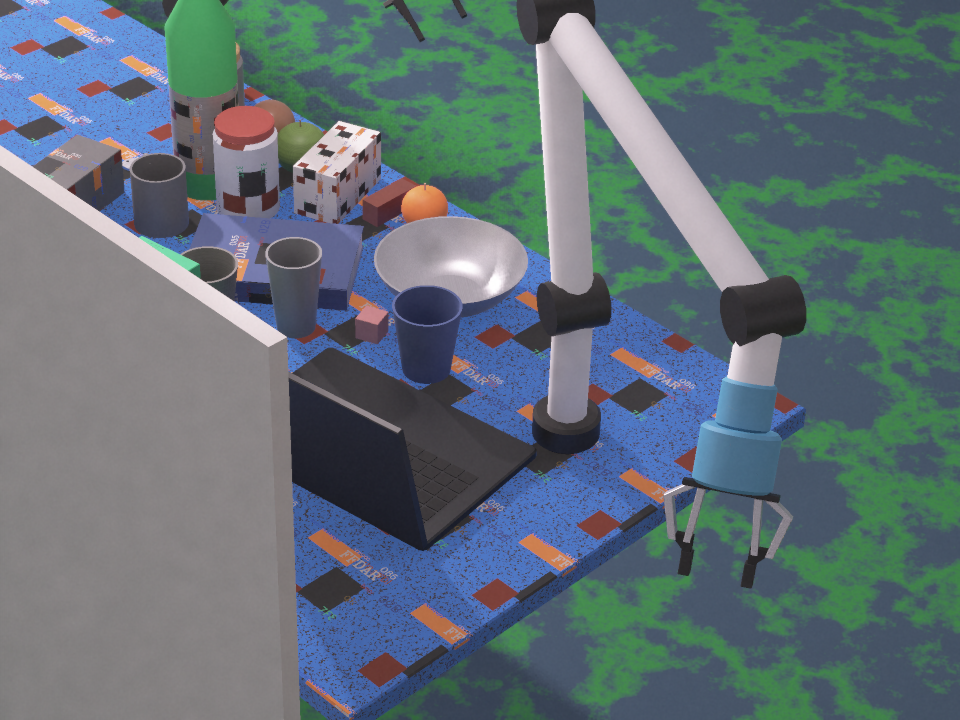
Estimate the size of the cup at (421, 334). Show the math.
True span ≈ 11.5 cm
Opposite edges: (413, 381), (431, 285)
Span in the image = √((431 − 413)² + (381 − 285)²) = 98 px
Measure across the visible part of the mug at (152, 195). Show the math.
True span ≈ 6.8 cm
Opposite edges: (132, 197), (186, 193)
Span in the image = √((186 − 132)² + (197 − 193)²) = 54 px
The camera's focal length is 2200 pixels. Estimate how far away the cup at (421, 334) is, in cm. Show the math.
Depth = focal length × true span ÷ span in the image = 2200 × 11.5 ÷ 98 = 258.2 cm
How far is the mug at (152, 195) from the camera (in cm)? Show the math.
Depth = focal length × true span ÷ span in the image = 2200 × 6.8 ÷ 54 = 277.0 cm
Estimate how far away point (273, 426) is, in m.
1.834
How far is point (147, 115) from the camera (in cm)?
303.4
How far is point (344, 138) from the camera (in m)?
2.860
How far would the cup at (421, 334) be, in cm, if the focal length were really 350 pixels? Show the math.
Depth = focal length × true span ÷ span in the image = 350 × 11.5 ÷ 98 = 41.1 cm
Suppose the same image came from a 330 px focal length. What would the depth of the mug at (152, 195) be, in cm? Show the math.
Depth = focal length × true span ÷ span in the image = 330 × 6.8 ÷ 54 = 41.6 cm
